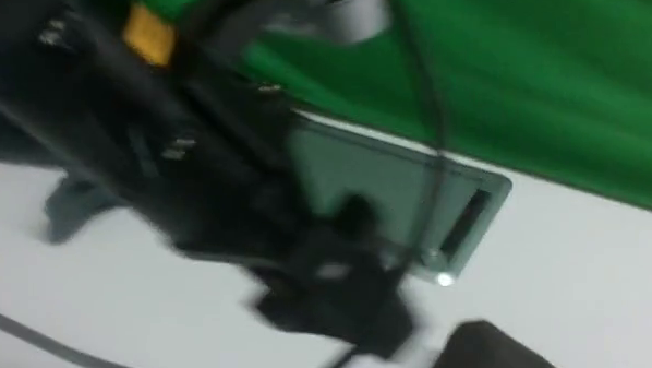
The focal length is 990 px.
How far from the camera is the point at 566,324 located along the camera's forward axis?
0.64m

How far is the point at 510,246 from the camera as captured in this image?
694 mm

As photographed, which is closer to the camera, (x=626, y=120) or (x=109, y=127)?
(x=109, y=127)

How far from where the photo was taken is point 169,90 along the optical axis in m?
0.36

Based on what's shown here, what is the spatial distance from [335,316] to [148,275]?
0.33 m

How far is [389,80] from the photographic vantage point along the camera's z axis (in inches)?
30.10

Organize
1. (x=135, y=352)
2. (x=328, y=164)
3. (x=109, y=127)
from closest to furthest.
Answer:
1. (x=109, y=127)
2. (x=135, y=352)
3. (x=328, y=164)

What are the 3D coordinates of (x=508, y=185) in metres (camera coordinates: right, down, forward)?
(0.134, 0.001, 0.738)

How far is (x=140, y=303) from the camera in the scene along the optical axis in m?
0.68

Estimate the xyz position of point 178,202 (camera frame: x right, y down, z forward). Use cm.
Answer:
(-5.4, 0.7, 35.8)

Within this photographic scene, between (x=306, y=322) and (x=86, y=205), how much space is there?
38.7 centimetres

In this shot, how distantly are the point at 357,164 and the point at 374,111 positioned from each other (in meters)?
0.05

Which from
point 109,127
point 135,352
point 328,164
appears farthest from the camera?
point 328,164

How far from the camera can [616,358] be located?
2.027 feet

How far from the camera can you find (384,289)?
397mm

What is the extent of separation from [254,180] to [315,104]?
445 millimetres

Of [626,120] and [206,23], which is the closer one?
[206,23]

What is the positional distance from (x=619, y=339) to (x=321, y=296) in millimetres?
312

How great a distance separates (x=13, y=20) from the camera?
1.038 ft

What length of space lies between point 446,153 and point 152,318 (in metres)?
0.26

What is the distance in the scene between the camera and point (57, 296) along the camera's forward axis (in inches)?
27.17

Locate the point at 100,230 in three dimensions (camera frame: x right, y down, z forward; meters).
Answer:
(-0.169, 0.035, 0.734)

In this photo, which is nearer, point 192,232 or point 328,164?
point 192,232
